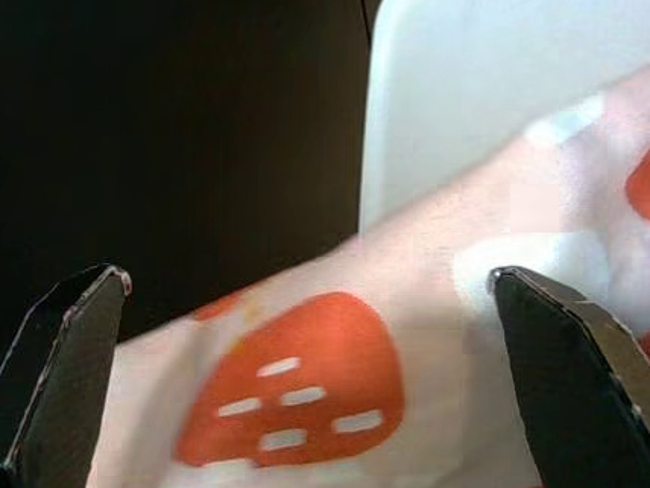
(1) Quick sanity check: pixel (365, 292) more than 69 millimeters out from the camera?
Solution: yes
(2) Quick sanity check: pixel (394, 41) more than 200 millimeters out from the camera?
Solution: yes
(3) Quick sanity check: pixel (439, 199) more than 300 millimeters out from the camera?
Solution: no
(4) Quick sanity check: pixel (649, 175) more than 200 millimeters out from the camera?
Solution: no
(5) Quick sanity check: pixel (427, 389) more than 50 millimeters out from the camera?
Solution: yes
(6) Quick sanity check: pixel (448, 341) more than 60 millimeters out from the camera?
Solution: yes
